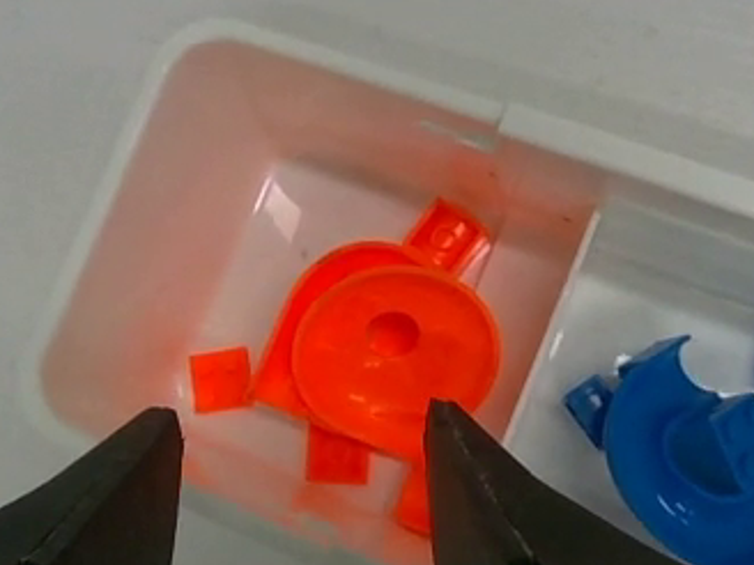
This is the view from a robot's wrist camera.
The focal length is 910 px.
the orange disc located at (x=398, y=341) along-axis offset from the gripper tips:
2.0 inches
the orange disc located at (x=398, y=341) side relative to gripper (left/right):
right
